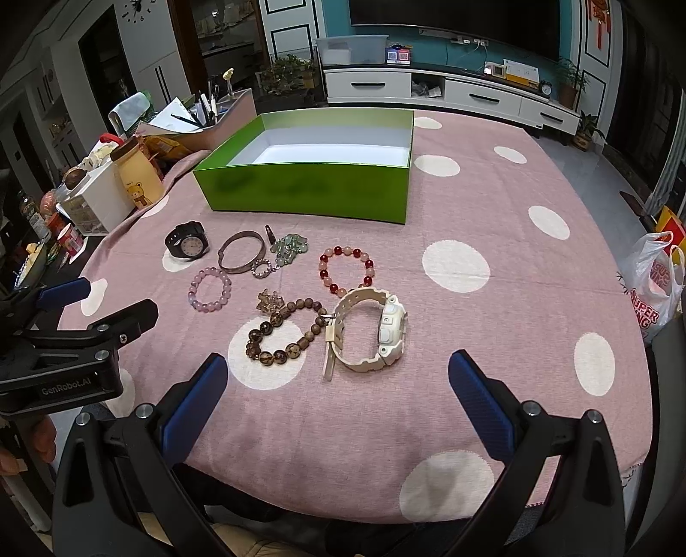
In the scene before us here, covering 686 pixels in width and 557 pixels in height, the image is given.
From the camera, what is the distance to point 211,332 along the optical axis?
228 millimetres

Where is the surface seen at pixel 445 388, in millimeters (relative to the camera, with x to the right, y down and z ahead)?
(82, 85, 179)

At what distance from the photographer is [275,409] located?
0.598 feet

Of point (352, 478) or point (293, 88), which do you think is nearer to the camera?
point (352, 478)

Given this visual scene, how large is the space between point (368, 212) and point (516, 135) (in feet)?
1.631

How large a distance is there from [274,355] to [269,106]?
1873 mm

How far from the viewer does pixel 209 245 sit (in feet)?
0.992

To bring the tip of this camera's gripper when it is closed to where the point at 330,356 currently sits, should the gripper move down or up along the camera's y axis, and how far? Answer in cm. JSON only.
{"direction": "down", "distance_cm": 2.3}

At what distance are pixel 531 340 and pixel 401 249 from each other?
161 millimetres

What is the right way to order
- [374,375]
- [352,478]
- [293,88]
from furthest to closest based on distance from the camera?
[293,88] > [374,375] > [352,478]

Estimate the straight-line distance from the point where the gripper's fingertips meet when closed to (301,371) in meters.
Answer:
0.087

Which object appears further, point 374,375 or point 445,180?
point 445,180

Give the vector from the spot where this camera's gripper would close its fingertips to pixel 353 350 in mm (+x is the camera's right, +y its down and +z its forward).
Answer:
(10, 22, 78)

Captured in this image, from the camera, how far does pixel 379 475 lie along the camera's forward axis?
0.476ft

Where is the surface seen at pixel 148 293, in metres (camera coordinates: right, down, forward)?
(-0.237, 0.019, 0.266)

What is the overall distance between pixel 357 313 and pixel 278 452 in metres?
0.134

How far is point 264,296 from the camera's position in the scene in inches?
9.18

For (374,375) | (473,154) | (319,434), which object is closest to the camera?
(319,434)

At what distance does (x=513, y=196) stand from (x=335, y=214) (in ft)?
0.860

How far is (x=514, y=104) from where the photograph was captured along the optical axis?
126.9 cm

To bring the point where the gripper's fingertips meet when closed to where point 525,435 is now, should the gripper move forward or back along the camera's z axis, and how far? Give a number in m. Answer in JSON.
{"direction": "back", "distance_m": 0.077}

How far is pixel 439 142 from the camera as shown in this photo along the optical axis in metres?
0.415

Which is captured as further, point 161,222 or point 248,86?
point 248,86

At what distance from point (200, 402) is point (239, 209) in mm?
299

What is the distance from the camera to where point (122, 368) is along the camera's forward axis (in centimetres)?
20.6

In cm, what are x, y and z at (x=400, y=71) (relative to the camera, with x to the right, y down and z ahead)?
(40.6, -138.1, 133.0)

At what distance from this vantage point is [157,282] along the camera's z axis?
276 mm
